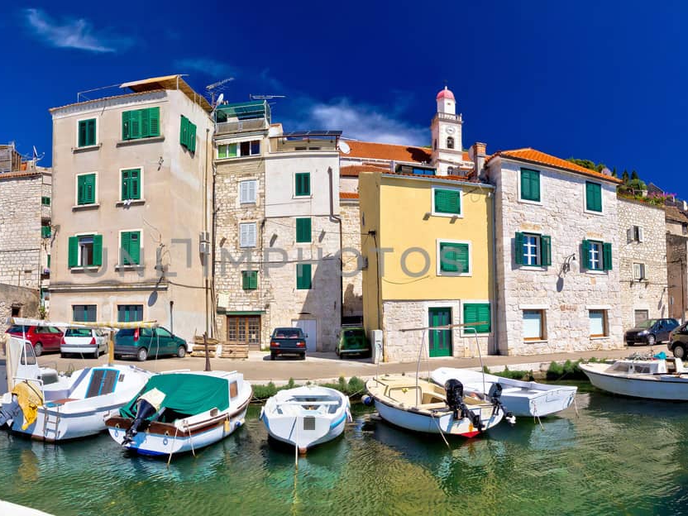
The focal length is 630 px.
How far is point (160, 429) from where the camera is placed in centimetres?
1162

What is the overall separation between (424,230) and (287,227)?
7.71m

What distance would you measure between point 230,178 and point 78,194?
24.2ft

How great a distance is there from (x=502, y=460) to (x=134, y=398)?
24.9ft

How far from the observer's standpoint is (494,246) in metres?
26.1

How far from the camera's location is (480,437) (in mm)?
14118

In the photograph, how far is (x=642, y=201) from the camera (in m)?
37.1

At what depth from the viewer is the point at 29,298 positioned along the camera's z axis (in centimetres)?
3100

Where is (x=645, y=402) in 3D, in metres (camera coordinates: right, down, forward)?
(8.09, 3.92, 18.32)

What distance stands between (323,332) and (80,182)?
13.4 metres

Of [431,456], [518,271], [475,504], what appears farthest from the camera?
[518,271]

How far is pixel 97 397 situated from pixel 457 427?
782cm

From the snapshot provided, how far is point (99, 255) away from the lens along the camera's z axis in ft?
89.8

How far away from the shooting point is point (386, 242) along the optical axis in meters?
24.2

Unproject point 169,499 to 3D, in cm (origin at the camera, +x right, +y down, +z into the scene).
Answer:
(-273, 379, 965)

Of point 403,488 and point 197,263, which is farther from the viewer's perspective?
point 197,263

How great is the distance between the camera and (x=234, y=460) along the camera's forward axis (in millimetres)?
11889

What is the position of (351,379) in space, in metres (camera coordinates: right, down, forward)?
(0.17, 3.44, 18.12)

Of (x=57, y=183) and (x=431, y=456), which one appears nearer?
(x=431, y=456)

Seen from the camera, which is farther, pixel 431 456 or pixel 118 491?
pixel 431 456

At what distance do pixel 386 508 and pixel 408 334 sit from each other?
578 inches

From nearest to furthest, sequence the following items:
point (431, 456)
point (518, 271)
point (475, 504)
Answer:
1. point (475, 504)
2. point (431, 456)
3. point (518, 271)

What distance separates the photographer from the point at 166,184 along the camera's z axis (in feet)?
89.4
